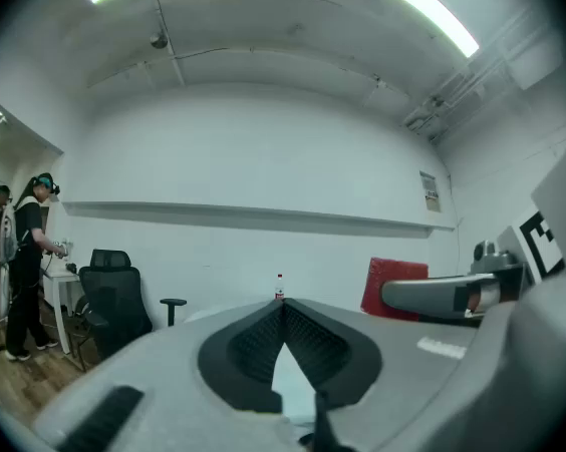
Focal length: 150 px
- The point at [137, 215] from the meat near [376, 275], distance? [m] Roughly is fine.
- ~1.9 metres
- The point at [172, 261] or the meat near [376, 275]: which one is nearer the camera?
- the meat near [376, 275]
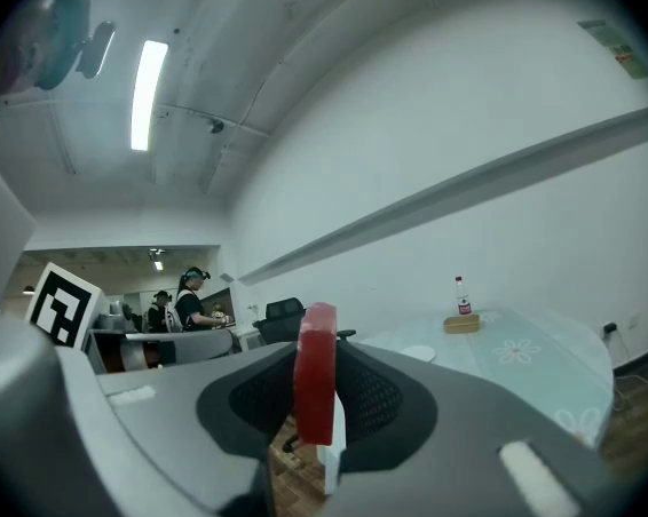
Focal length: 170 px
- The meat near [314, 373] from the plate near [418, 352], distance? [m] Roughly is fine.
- ~0.7 metres
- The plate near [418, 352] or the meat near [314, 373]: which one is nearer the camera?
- the meat
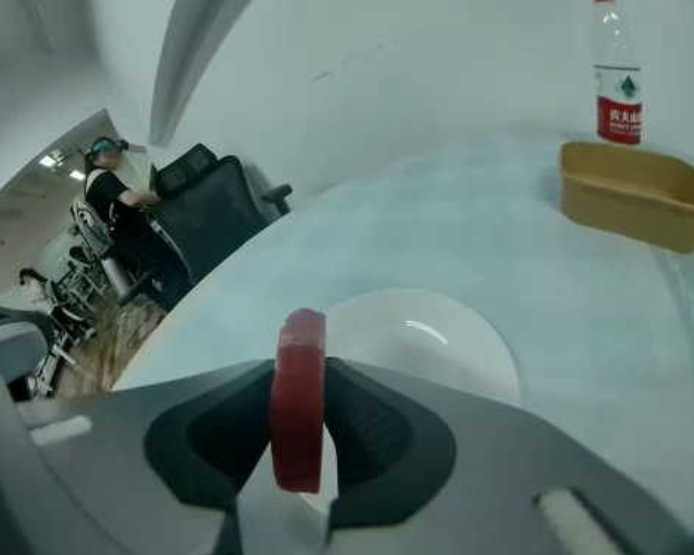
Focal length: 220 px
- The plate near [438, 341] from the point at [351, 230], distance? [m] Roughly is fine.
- ~0.2 metres
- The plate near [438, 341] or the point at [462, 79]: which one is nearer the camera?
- the plate near [438, 341]
